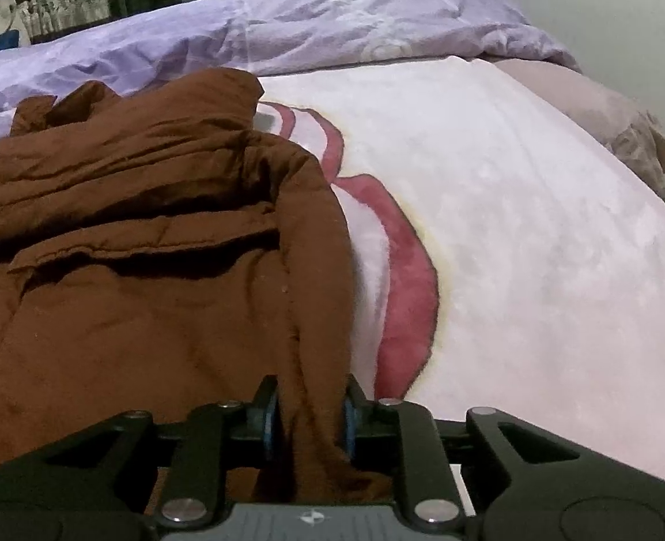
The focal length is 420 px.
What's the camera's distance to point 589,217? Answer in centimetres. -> 27.1 cm
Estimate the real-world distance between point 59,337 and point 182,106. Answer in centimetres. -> 20.5 cm
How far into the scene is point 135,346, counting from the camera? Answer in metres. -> 0.175 m
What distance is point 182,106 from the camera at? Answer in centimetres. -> 30.7 cm
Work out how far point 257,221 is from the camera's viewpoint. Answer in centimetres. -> 24.2 cm
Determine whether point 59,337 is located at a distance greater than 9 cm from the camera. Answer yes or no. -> yes
